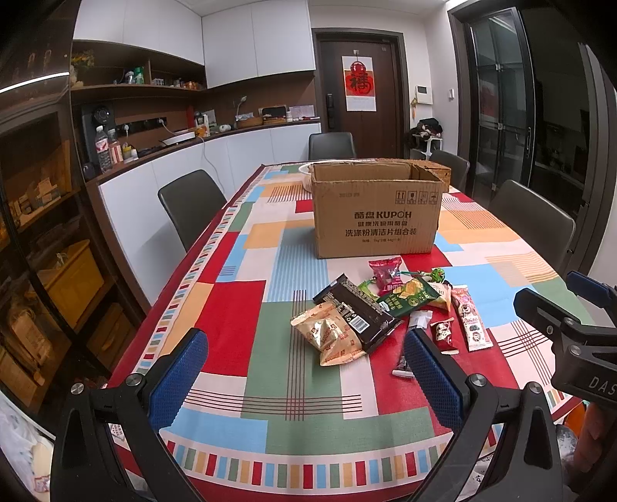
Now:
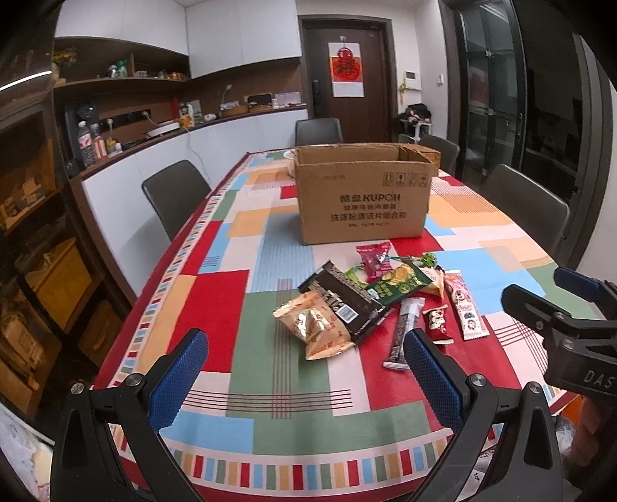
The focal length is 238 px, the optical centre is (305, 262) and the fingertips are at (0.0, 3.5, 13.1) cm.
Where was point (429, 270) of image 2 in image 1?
[437, 285]
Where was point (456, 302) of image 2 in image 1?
[462, 316]
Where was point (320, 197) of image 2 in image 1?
[336, 214]
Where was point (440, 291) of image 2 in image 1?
[448, 305]
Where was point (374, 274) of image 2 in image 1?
[385, 288]
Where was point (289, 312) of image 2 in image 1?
[305, 321]
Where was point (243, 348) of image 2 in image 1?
[259, 354]
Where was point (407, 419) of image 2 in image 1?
[413, 424]
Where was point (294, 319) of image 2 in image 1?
[310, 327]
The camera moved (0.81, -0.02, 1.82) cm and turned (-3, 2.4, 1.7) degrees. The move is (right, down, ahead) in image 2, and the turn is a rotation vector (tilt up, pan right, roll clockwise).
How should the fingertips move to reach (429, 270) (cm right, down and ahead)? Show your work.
Same point in image 1: (437, 285)
Lens distortion: too large to triangulate
Estimated depth ~ 30.1 cm
Right of the camera ~ 17.2 cm
Down from the camera ~ 1.1 cm
From the fingertips = (right, down, depth) - fingertips = (17.2, 1.1, 30.1) - (0.0, 3.5, 13.1) = (17.2, -2.4, 17.0) cm
Between the fingers? no
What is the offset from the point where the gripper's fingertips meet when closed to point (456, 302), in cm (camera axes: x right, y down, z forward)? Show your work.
Same point in image 1: (462, 316)
Lens distortion: too large to triangulate
Estimated depth ~ 27.1 cm
Right of the camera ~ 20.2 cm
Down from the camera ~ 5.4 cm
From the fingertips = (right, down, depth) - fingertips = (20.2, 5.4, 27.1) - (0.0, 3.5, 13.1) = (20.2, 1.9, 14.0) cm
Between the fingers? no
